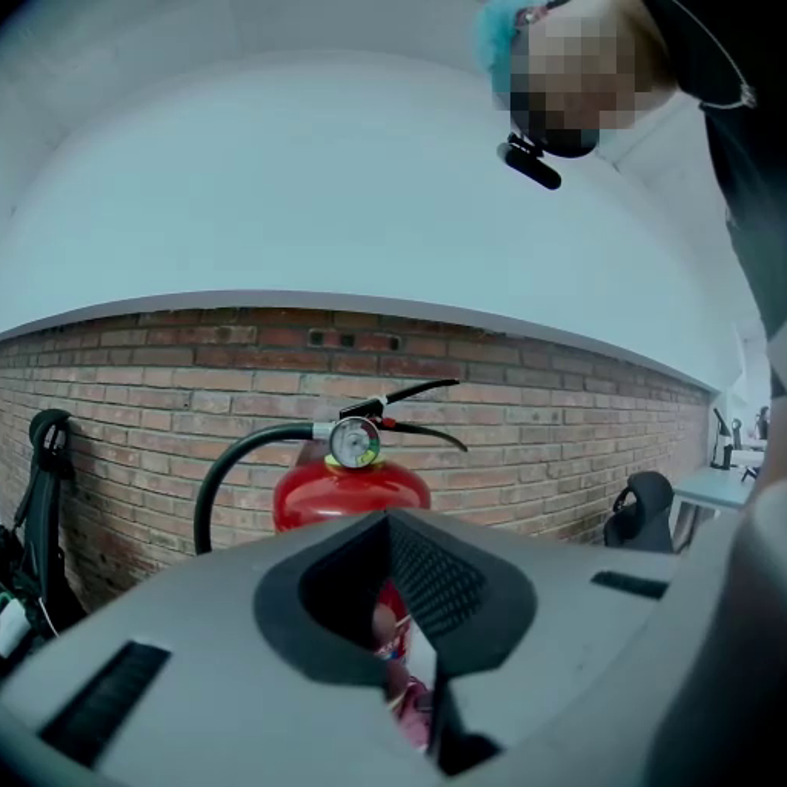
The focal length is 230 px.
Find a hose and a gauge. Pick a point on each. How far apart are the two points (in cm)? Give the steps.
Hose: at (254, 441), depth ~ 16.5 cm
Gauge: at (352, 435), depth ~ 16.5 cm
Offset in the image plane ~ 7.8 cm
Depth offset = 16.5 - 16.5 = 0.0 cm
Straight-line distance = sqrt(offset in the image plane**2 + depth offset**2) = sqrt(7.8**2 + 0.0**2) = 7.8 cm
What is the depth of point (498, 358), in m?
0.629
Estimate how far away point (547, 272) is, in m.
0.499
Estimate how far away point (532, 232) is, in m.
0.496
